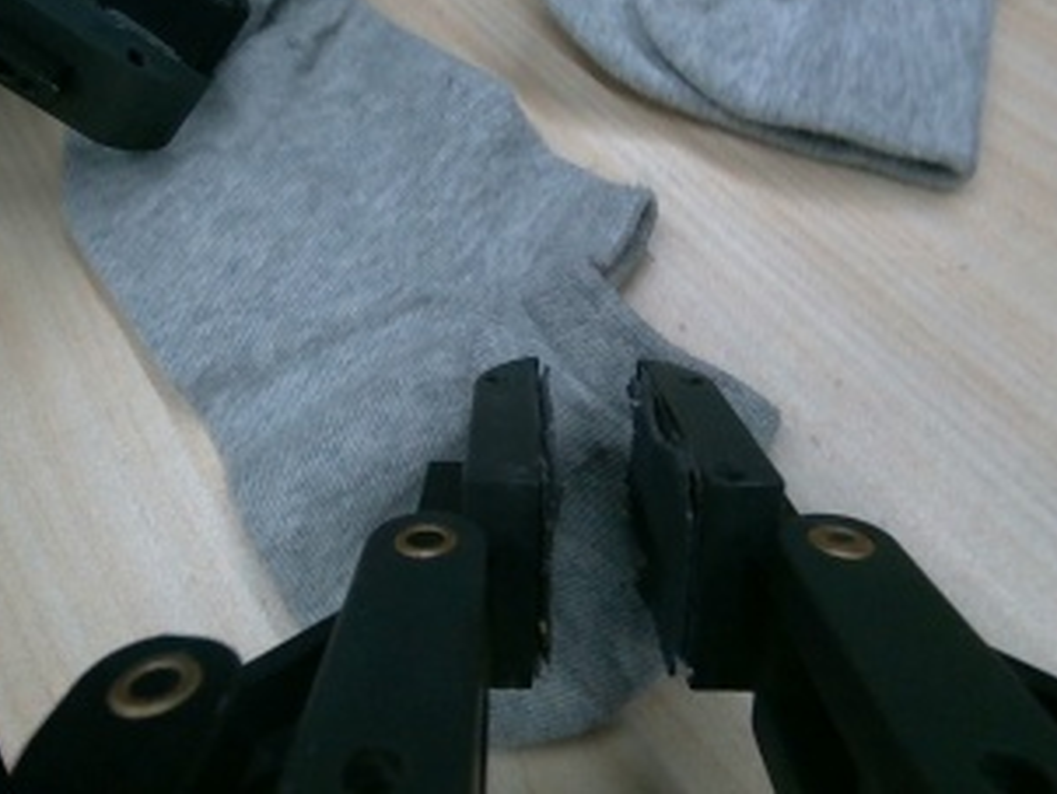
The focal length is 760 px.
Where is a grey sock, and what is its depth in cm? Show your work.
Location: (355, 246)
Edge pixels: (228, 473), (648, 227)
Size in the image = √((648 − 228)² + (473 − 227)²) = 487 px
Actual size ≈ 7.7 cm
Distance = focal length × actual size / size in the image = 760 × 7.7 / 487 = 12.0 cm
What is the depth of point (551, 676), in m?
0.087
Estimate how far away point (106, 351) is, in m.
0.135
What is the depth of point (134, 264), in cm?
13.7
